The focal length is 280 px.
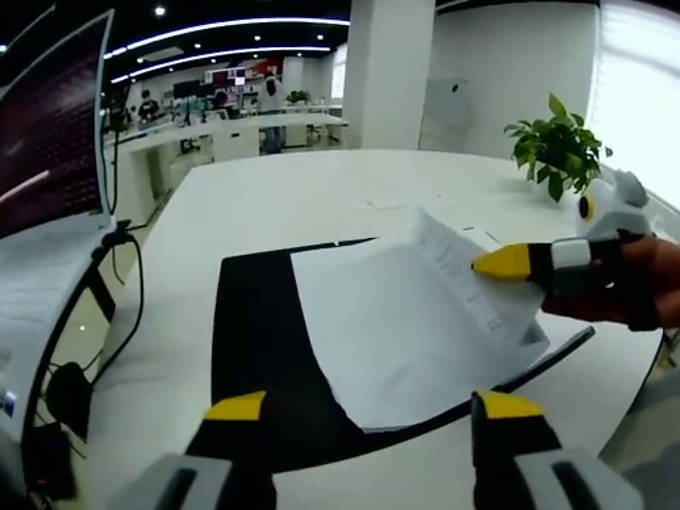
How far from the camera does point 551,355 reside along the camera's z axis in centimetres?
24.0

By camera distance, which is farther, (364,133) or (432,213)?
(364,133)

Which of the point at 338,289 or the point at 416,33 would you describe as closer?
the point at 338,289

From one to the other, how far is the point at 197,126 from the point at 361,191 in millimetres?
2652

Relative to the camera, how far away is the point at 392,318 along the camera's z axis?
30.8 cm

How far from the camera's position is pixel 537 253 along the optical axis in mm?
173

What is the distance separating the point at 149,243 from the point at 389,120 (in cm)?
285.8

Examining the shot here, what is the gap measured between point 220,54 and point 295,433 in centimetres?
734.4

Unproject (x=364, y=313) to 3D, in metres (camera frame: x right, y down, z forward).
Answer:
(0.029, 0.068, 0.316)

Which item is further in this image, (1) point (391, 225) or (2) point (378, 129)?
(2) point (378, 129)

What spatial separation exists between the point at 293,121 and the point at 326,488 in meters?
2.577

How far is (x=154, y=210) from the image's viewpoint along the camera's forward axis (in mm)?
2432

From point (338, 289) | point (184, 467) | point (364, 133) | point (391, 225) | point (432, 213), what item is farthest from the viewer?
point (364, 133)

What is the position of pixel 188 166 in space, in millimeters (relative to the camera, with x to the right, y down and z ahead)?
(-2348, -1370, 3660)

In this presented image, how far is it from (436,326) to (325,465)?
0.192 meters

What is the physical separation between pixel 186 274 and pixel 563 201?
1.193m

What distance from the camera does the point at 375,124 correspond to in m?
2.727

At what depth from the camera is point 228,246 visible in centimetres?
44.9

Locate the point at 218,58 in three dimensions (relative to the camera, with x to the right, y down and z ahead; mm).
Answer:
(-3040, -4700, 4946)

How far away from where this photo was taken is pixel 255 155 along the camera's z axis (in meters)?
2.172

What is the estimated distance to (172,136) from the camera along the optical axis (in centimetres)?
210.4

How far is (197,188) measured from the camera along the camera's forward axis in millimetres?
720

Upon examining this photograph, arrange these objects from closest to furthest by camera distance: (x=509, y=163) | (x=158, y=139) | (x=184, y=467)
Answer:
(x=184, y=467), (x=509, y=163), (x=158, y=139)
